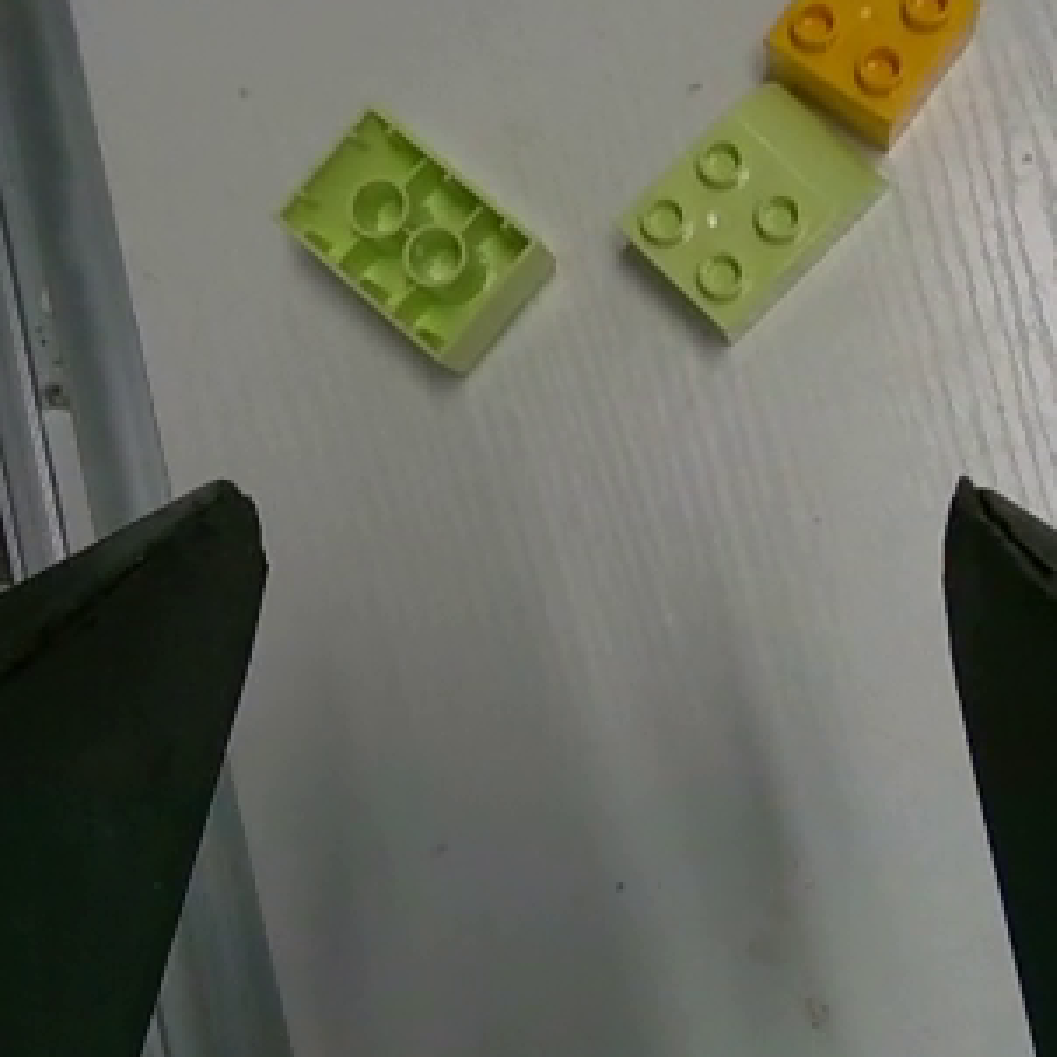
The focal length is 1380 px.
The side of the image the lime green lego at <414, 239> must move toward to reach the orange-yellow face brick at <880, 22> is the right.
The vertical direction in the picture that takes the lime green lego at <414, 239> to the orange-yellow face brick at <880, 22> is up.
